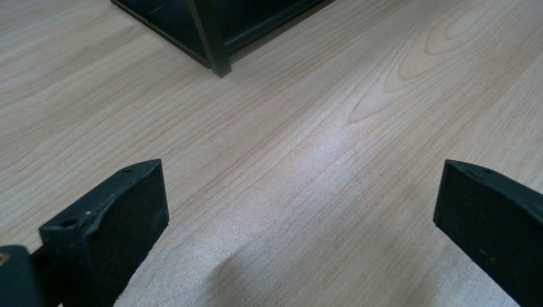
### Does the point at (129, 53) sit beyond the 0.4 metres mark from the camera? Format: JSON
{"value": false}

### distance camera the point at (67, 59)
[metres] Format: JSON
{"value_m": 0.252}

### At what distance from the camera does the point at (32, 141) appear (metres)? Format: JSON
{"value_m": 0.188}

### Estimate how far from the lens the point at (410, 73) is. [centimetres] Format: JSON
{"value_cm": 18.0}

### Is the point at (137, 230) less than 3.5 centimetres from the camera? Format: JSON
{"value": false}

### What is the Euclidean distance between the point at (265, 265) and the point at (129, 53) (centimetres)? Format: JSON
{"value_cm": 22.2}

